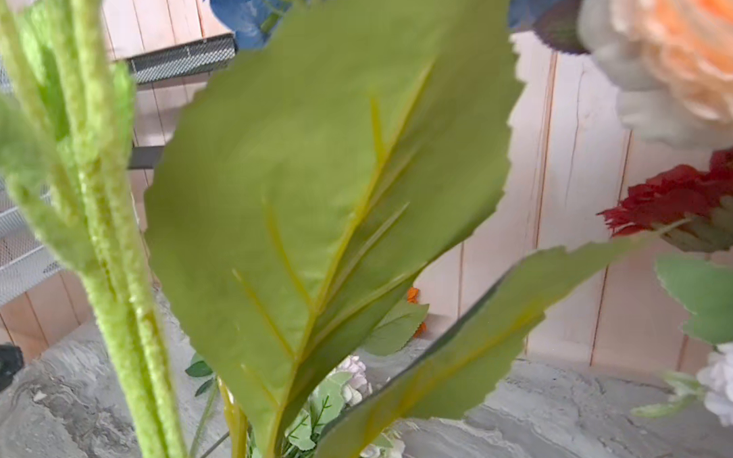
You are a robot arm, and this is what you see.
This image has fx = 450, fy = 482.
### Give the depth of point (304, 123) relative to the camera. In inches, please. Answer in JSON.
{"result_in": 3.9}

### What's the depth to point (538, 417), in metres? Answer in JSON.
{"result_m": 0.514}

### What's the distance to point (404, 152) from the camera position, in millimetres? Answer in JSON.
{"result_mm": 110}

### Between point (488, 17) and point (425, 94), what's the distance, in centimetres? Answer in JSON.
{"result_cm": 1.8}

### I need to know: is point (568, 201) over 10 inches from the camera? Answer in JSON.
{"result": true}

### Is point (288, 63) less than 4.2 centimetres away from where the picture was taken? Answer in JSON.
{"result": false}

